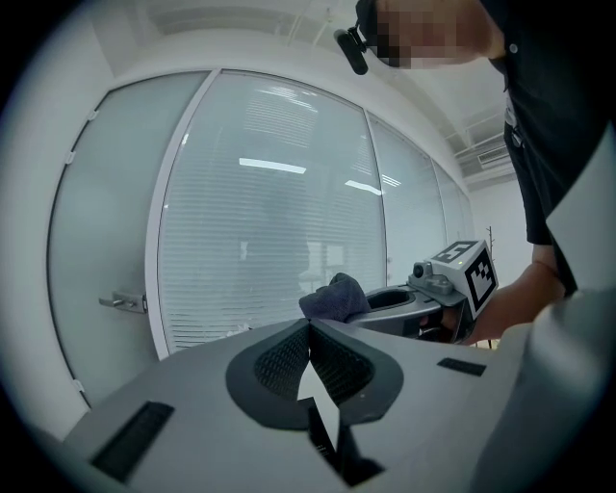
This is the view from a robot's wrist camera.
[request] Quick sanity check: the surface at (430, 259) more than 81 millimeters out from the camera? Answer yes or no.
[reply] yes
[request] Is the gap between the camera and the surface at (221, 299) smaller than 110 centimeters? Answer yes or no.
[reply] yes
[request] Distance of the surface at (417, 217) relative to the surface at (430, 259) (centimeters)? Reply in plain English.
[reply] The straight-line distance between the surface at (430, 259) and the surface at (417, 217) is 108.7 centimeters.
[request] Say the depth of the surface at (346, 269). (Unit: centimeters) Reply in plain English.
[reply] Measured from the camera, the surface at (346, 269) is 69.0 centimeters away.
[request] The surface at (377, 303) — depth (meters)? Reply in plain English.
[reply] From the lens, the surface at (377, 303) is about 0.184 meters away.
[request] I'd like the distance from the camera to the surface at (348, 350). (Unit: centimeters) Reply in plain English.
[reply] The camera is separated from the surface at (348, 350) by 6.4 centimeters.
